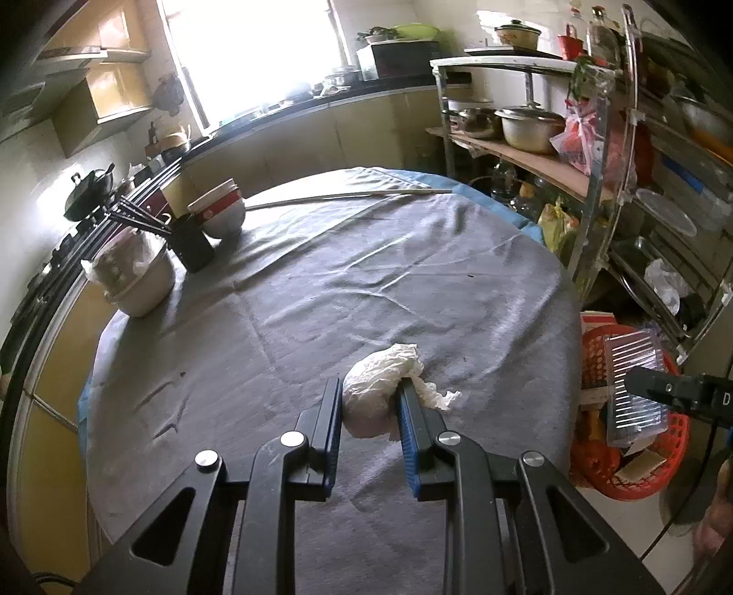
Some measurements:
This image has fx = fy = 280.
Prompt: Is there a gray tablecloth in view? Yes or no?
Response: yes

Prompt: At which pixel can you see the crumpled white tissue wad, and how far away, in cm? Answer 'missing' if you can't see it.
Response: (382,389), 11 cm

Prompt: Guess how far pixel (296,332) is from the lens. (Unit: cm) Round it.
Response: around 32 cm

